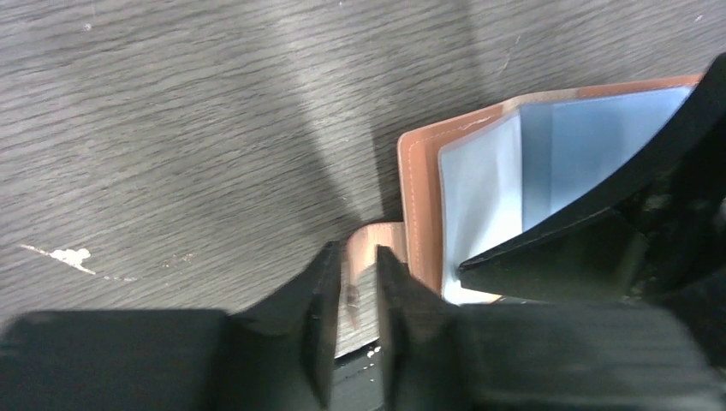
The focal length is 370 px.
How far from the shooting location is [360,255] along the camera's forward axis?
172 mm

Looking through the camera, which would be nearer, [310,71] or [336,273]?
[336,273]

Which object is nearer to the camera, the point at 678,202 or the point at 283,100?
the point at 678,202

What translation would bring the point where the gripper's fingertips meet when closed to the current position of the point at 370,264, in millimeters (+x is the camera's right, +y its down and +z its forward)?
(7, 9, 26)

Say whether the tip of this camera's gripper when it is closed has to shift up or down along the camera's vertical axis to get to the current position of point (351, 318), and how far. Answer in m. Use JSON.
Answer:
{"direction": "down", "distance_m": 0.037}

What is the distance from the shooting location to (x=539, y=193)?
180mm

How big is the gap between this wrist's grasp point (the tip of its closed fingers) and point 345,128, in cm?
5.0

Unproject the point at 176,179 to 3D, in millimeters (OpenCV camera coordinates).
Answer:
(-69, -10, 136)

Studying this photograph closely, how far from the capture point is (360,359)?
7.69 inches

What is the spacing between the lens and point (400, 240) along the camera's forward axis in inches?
6.89

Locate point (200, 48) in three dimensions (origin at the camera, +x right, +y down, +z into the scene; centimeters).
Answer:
(-5.5, -5.3, 12.4)

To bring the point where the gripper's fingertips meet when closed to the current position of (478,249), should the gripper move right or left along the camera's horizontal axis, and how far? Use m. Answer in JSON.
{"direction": "right", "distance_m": 0.059}

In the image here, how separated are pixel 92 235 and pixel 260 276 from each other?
6.4cm

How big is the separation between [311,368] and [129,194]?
10.8 centimetres

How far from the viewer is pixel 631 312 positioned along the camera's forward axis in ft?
0.114

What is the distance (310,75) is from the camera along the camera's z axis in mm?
139

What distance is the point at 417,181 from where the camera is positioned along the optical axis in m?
0.148

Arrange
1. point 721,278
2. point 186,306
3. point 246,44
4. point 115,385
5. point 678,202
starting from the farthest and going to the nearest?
point 186,306 > point 246,44 > point 678,202 > point 721,278 > point 115,385

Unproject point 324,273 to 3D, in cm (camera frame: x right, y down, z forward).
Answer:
(-1.1, 1.9, 10.7)

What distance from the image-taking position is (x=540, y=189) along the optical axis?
0.586ft

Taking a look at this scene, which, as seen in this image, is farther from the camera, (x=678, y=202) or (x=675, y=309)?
(x=678, y=202)

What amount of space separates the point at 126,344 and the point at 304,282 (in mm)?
69

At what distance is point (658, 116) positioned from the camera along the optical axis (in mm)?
150

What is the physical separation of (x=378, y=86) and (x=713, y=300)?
12.0 cm

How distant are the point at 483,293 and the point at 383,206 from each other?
6.7cm

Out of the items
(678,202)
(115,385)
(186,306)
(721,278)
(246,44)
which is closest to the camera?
(115,385)

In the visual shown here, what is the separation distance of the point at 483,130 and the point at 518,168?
0.033 m
